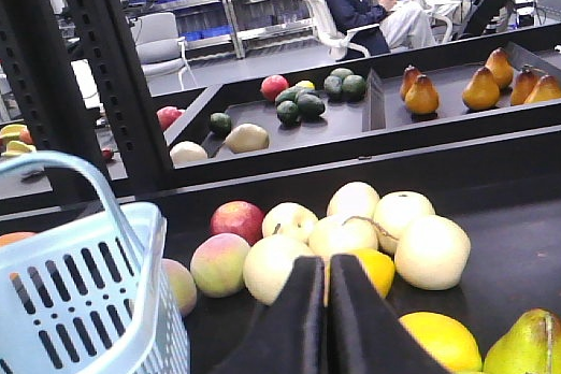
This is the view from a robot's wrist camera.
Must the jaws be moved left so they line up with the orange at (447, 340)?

No

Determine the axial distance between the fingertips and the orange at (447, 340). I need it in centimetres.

25.3

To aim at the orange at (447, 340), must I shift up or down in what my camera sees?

down

